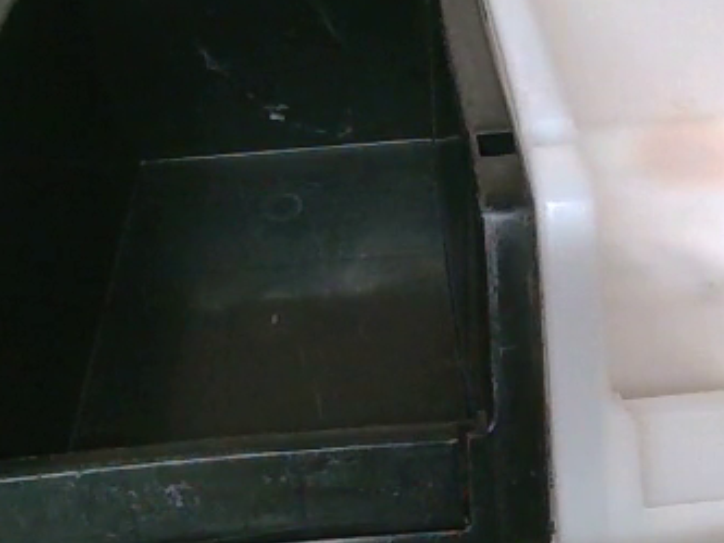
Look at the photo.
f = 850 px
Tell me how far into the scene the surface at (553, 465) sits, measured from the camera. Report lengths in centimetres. Approximately 15.0 centimetres
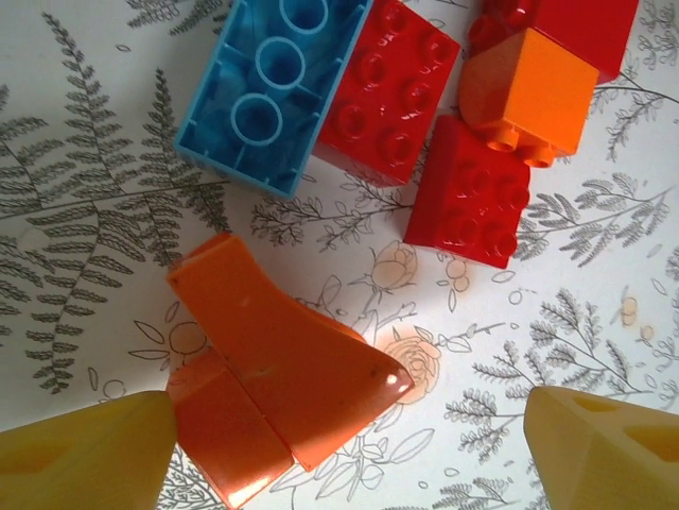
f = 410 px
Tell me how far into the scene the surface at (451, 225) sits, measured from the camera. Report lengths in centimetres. Approximately 13.1 centimetres
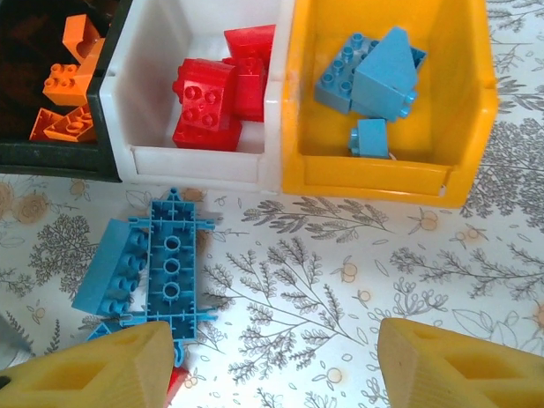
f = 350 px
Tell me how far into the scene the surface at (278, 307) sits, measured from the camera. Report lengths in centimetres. Approximately 23.9 centimetres
